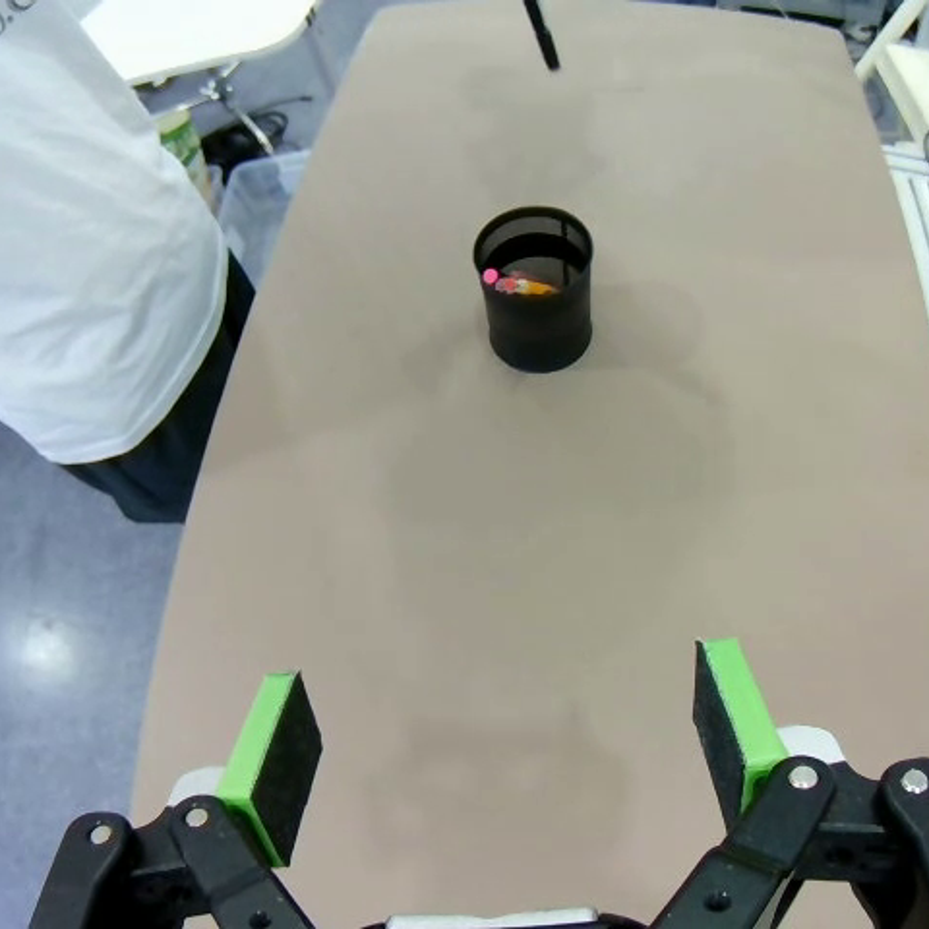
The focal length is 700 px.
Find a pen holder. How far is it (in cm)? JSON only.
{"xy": [535, 250], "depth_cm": 50.5}
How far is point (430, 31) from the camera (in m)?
0.736
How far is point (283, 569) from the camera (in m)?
0.501
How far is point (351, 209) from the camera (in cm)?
62.8
